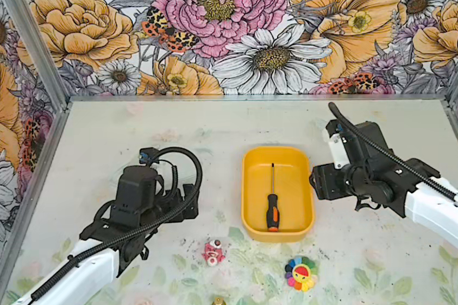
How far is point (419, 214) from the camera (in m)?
0.577
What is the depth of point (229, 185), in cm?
103.4
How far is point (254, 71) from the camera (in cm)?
120.8
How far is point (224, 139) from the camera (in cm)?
114.5
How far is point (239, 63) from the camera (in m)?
1.182
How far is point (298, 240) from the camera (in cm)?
93.6
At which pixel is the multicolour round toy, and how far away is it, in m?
(301, 272), 0.880 m
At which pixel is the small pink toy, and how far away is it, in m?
(213, 254), 0.880 m
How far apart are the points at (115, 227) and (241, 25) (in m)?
0.658
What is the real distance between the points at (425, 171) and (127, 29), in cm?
82.8
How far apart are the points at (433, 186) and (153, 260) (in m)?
0.618
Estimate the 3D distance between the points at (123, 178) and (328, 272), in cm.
51.0
